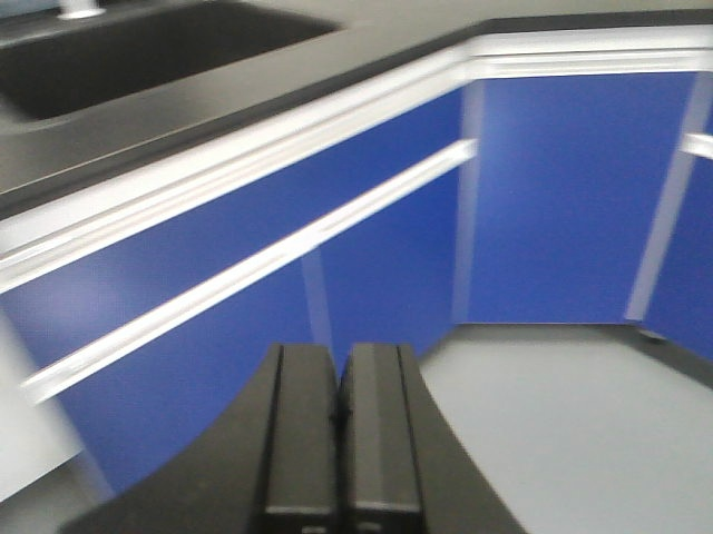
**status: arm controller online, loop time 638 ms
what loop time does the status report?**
638 ms

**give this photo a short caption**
blue cabinets under a dark counter

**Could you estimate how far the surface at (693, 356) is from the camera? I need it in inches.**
51.9 inches

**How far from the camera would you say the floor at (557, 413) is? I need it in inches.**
47.8 inches

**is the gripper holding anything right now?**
no, there's nothing visible between its fingers, which look closed or nearly closed.

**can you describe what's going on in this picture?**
the camera is looking at a run of blue cabinets with white horizontal trim, under a dark counter that has a black recessed area at the upper left. the floor is pale grey and clear, and a pair of dark gripper fingers reaches in from the bottom. much of the view is a bit blurry.

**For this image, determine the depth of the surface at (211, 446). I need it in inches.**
3.3 inches

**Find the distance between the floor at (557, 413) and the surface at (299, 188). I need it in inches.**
33.1 inches

